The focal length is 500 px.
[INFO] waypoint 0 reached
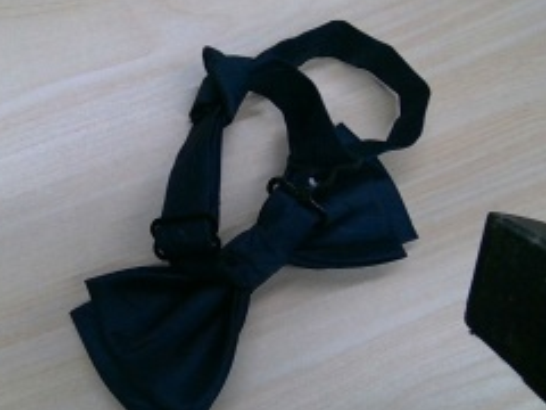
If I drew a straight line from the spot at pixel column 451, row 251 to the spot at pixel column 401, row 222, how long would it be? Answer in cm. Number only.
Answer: 2.4
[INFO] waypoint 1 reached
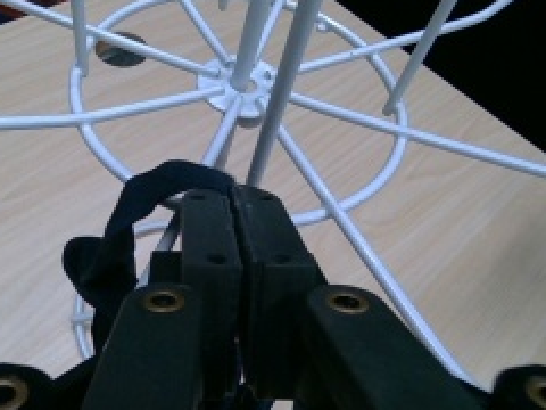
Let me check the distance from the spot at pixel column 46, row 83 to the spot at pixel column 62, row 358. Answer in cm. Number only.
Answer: 23.8
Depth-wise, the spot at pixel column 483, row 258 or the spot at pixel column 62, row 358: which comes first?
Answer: spot at pixel column 62, row 358
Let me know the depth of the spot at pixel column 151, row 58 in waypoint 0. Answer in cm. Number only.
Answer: 17.8
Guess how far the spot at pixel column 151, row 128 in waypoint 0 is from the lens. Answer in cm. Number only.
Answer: 17.2
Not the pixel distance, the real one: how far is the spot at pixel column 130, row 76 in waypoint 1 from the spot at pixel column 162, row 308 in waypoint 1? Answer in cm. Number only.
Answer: 39.3
